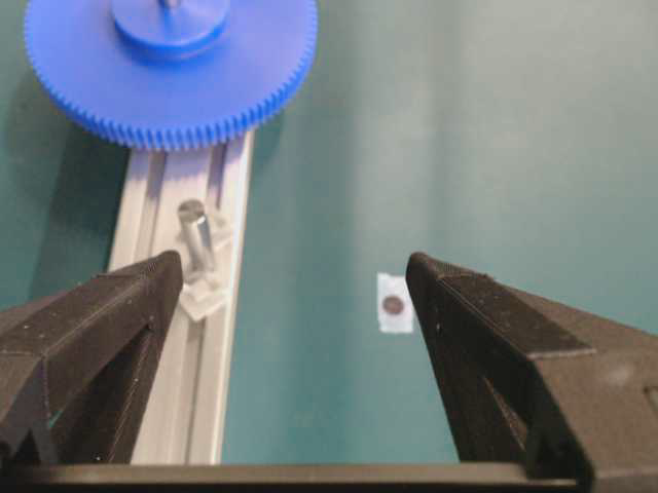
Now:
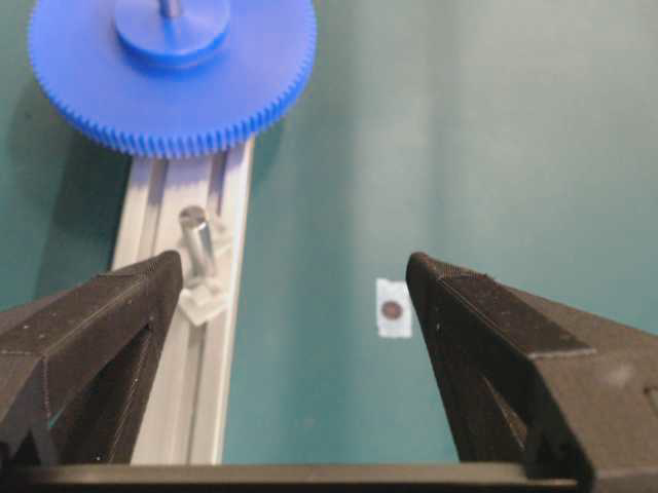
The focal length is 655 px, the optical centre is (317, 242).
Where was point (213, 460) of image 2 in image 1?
[212, 460]
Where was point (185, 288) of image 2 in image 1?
[184, 283]
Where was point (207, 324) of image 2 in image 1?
[206, 319]
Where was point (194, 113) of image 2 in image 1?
[193, 105]
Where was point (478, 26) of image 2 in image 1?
[480, 18]
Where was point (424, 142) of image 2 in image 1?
[425, 135]
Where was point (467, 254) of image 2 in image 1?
[468, 248]
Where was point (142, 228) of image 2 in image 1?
[140, 222]
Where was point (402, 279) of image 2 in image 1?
[403, 276]
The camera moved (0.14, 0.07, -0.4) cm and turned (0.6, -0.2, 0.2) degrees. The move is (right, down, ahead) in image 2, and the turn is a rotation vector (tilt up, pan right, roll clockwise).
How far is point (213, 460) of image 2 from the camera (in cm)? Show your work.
Same point in image 1: (212, 460)
Lens distortion: small
With the camera's turn undone = (212, 460) rotated by (-0.6, 0.2, -0.2) degrees = (215, 468)
Disparity in y = 468 − 460 = 8 px, too small to triangulate
Depth by eye ≈ 30.2 cm
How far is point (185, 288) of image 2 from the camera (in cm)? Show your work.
Same point in image 1: (184, 283)
Lens distortion: small
With the camera's turn undone = (184, 283) rotated by (-0.6, 0.2, -0.2) degrees = (186, 290)
Disparity in y = 290 − 288 = 2 px, too small to triangulate
Depth by eye ≈ 32.4 cm
